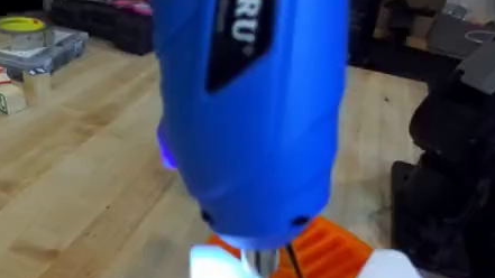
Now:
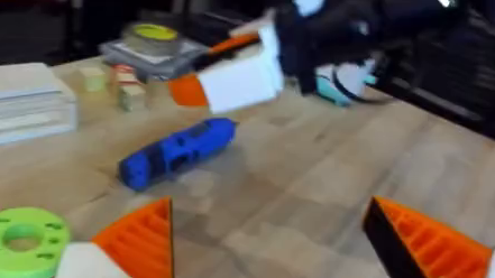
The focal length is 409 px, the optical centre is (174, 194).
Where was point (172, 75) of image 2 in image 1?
[49, 66]
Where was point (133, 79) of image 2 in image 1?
[5, 78]
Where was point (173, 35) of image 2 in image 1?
[42, 25]
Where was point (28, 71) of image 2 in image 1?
out of view
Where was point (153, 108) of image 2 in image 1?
[35, 104]
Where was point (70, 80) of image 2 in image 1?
out of view
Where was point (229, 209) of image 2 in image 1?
[141, 191]
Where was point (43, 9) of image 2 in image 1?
out of view
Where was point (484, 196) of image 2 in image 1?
[374, 122]
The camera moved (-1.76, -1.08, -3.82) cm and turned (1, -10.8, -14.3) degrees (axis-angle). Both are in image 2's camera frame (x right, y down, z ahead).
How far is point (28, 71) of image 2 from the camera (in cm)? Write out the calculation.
Same point in image 1: out of view, so can't triangulate
Estimated depth: about 57.2 cm
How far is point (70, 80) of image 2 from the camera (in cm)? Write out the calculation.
Same point in image 1: out of view, so can't triangulate
Estimated depth: about 68.8 cm
